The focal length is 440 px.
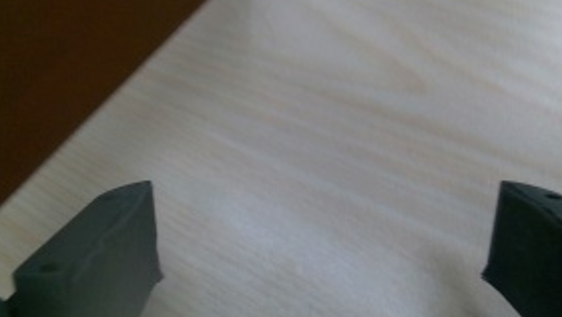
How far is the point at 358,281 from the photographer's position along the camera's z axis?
0.11 m

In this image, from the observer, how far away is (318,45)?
156mm

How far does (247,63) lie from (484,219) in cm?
9.1

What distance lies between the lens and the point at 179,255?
117mm

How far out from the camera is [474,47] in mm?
154

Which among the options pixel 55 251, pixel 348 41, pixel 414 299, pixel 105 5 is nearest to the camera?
pixel 55 251

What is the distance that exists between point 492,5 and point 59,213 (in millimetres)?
166

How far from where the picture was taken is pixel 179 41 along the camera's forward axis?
0.523ft

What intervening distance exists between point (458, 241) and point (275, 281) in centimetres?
5.0

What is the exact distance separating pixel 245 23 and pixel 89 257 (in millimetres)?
120

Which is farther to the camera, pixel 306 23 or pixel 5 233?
pixel 306 23

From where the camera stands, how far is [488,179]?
12.6 centimetres

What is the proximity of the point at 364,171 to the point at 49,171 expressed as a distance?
9.5cm

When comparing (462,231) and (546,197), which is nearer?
(546,197)

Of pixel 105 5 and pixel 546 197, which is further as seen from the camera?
pixel 105 5

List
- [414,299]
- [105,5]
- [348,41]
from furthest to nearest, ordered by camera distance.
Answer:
[348,41]
[105,5]
[414,299]

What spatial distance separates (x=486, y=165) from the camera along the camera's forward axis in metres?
0.13

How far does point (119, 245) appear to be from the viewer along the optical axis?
0.07m

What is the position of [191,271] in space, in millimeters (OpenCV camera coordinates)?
(-24, 30, 114)

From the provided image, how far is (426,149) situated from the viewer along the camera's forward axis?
5.20 inches

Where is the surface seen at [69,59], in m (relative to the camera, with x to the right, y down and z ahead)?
(-0.060, -0.028, 0.125)

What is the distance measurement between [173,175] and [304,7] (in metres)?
0.08

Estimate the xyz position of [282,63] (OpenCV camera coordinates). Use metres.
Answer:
(0.000, -0.033, 0.152)
